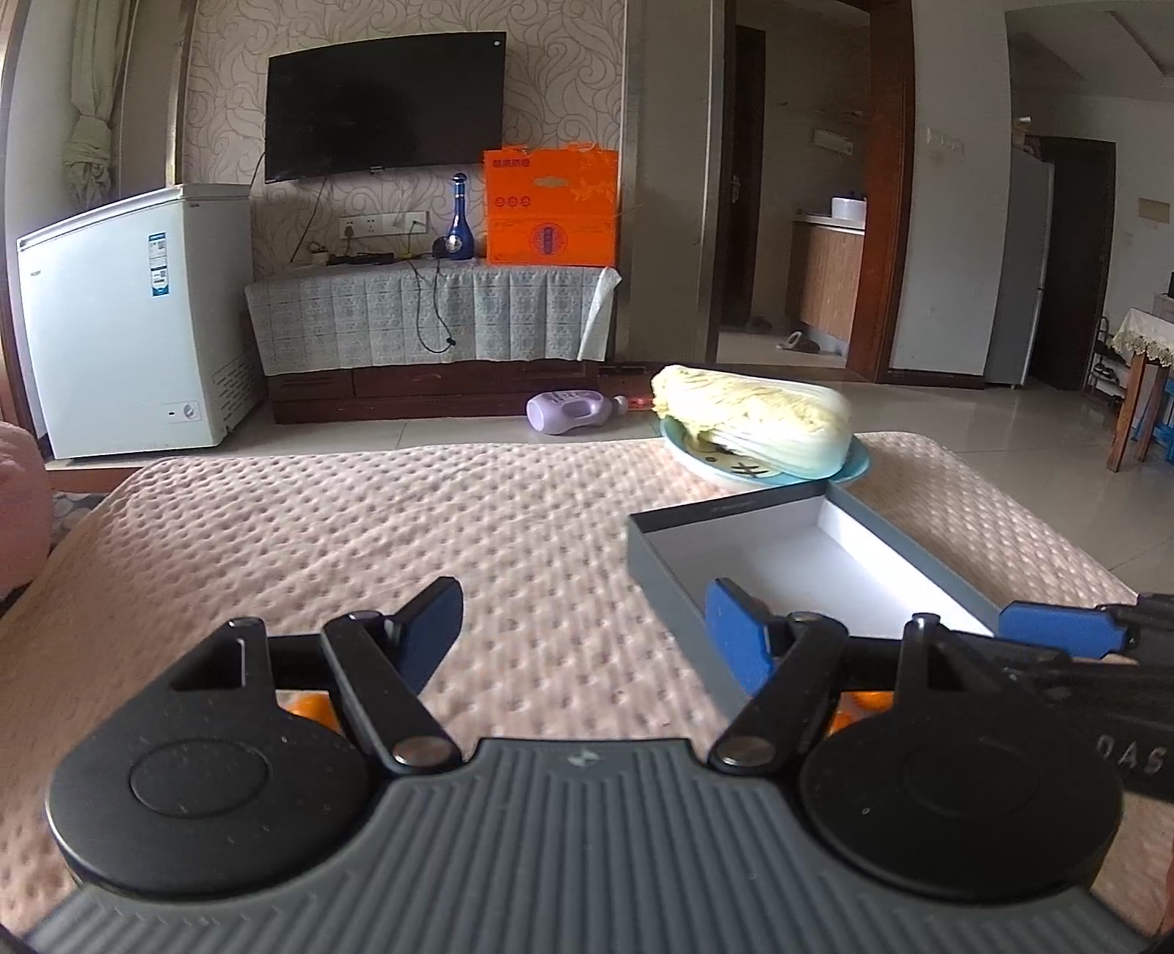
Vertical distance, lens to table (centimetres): 23
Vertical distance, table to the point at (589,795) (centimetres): 17
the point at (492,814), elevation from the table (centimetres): 17
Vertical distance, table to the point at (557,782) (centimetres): 17
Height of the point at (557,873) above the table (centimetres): 18
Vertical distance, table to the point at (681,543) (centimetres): 2
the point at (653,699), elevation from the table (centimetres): 0
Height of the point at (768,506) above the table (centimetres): 3
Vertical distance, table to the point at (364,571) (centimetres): 0
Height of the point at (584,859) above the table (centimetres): 18
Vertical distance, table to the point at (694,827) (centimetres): 17
